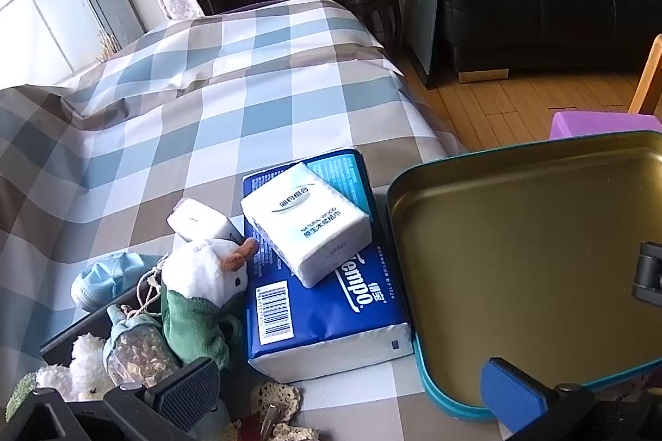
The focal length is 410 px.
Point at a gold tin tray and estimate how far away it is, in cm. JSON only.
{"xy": [539, 261], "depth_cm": 28.5}
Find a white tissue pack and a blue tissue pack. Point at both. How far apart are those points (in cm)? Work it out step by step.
White tissue pack: pixel (305, 223), depth: about 22.9 cm
Blue tissue pack: pixel (327, 304), depth: about 23.1 cm
Difference across the image: about 4.8 cm
Depth difference = 23.1 - 22.9 = 0.2 cm
Distance = sqrt(difference across the image^2 + depth difference^2) = sqrt(4.8^2 + 0.2^2) = 4.8 cm
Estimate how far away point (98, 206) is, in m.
0.428
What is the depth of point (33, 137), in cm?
40.4
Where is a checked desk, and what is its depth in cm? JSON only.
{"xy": [77, 174], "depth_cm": 44.9}
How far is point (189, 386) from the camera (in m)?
0.113
